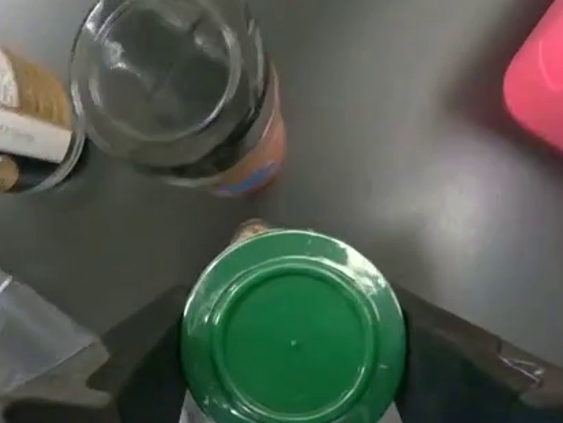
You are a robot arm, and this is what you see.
- the depth at point (265, 120)? (in cm)
- 10.5 cm.
- Compute the depth of the green-lidded jar at (292, 343) in camera coordinates. (in cm)
- 8.3 cm.
- Say the depth of point (379, 224). (in cm)
- 19.5 cm.
- distance camera the dark-lidded orange jar at (176, 92)
(in cm)
- 9.2 cm.
